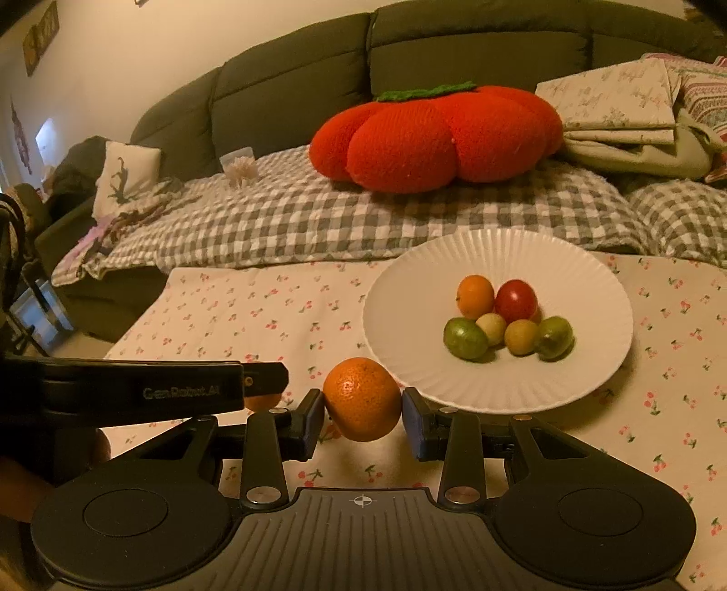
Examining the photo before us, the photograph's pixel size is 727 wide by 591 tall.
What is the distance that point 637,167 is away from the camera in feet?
1.128

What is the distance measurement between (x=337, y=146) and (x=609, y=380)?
37.9 centimetres

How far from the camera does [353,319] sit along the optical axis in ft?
1.058

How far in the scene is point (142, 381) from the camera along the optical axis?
90 mm

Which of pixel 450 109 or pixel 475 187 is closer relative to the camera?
pixel 450 109

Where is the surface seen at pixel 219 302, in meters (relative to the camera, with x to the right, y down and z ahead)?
(-0.190, -0.017, 0.416)

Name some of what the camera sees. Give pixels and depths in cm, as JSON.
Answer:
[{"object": "white ribbed plate", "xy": [586, 291], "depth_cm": 23.7}]

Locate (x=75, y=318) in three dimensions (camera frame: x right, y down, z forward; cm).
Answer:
(-122.8, 1.7, 105.0)

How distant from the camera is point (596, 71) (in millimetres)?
399

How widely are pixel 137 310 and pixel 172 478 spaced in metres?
0.828

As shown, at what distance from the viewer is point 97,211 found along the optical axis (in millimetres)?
1041

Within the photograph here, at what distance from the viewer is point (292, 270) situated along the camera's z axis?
0.425m

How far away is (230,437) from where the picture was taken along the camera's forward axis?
83 millimetres

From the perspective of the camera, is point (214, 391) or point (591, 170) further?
point (591, 170)

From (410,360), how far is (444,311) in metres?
0.076

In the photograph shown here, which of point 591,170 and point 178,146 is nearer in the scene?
point 591,170

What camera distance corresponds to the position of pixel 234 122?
917mm

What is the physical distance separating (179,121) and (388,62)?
0.796 m
